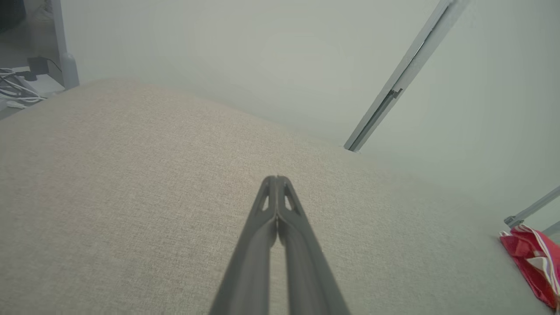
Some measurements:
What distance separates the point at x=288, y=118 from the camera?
approximately 77.3 cm

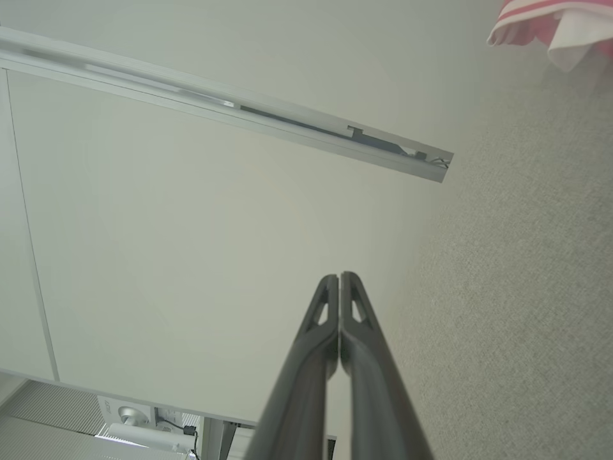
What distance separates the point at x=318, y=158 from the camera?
approximately 75.3 cm

